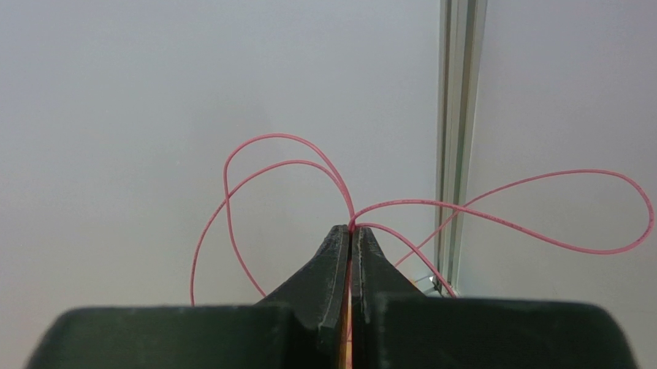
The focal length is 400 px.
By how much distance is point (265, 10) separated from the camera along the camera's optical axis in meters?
0.310

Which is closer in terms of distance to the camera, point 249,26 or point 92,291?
point 249,26

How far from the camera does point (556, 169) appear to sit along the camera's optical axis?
33.5 cm

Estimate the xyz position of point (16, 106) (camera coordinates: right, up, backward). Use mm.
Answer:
(-227, 57, -298)

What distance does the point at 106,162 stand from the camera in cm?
35.2

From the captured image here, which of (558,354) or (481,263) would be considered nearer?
(558,354)

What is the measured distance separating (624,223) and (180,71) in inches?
14.23

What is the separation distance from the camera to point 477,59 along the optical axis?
1.257ft

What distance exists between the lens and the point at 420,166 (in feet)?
1.631

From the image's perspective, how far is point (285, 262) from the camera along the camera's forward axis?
528 mm

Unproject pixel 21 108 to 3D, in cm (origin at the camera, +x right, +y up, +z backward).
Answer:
(-22.5, 5.6, -30.1)

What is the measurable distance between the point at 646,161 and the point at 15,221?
0.501 m

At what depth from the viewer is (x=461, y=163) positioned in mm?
482

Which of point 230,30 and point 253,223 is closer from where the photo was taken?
point 230,30

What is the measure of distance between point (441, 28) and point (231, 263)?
356 millimetres

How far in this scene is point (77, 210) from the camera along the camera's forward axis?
0.374 m

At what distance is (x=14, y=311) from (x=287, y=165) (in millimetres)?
323

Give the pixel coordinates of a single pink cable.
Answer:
(551, 241)
